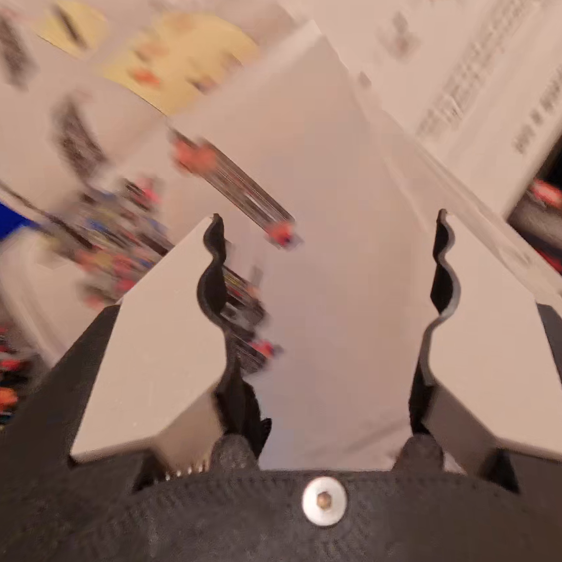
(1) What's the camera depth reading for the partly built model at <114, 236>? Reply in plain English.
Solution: Roughly 0.202 m from the viewpoint.
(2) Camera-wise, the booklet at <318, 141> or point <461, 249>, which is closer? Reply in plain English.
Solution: Point <461, 249>, I think.
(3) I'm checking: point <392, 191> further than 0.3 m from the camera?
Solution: no
